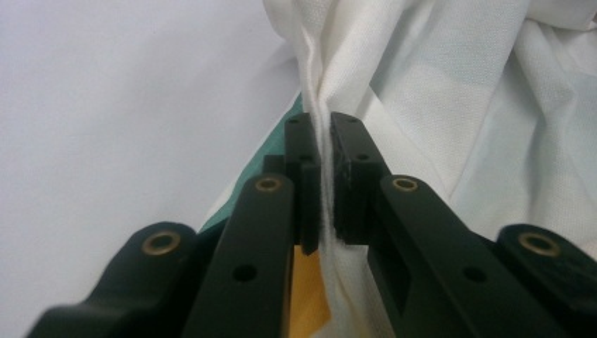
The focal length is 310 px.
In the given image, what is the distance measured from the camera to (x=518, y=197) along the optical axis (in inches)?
5.98

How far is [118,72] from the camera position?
17.6 cm

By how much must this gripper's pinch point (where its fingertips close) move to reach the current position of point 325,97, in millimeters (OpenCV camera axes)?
(6, -24, 13)

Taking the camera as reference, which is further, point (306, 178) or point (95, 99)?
point (95, 99)

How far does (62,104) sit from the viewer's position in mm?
165

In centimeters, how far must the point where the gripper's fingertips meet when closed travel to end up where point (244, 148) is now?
6.4

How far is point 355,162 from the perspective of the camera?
8.2cm

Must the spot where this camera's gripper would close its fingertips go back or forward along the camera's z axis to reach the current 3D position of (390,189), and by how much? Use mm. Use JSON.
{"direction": "back", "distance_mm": 32}

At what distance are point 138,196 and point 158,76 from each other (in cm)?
7.3

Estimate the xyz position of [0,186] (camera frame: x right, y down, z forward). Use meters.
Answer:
(-0.143, 0.008, 0.146)

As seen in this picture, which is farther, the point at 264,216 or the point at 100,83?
the point at 100,83

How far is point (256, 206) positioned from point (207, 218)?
82mm

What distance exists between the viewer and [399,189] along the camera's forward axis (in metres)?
0.076

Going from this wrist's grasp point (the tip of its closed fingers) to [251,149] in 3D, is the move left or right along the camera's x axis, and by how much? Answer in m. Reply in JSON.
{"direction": "left", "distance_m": 0.030}

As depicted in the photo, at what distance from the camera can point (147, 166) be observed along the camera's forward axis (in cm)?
15.4

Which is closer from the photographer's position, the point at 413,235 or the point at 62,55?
the point at 413,235

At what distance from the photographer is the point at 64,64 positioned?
176 mm

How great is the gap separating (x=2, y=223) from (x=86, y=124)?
5.8cm

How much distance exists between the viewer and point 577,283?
5.4 cm

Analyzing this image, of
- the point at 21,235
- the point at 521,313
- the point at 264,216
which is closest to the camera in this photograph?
the point at 521,313

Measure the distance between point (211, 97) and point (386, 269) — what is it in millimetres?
136

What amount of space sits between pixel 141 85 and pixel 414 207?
0.544 ft

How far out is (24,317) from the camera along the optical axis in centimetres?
12.5

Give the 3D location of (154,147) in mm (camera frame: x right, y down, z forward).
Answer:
(-75, -12, 159)

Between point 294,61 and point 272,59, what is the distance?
1.4 cm

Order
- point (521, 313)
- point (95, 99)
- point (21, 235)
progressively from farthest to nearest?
1. point (95, 99)
2. point (21, 235)
3. point (521, 313)

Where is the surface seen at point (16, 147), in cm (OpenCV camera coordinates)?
(-14.4, -1.1, 15.4)
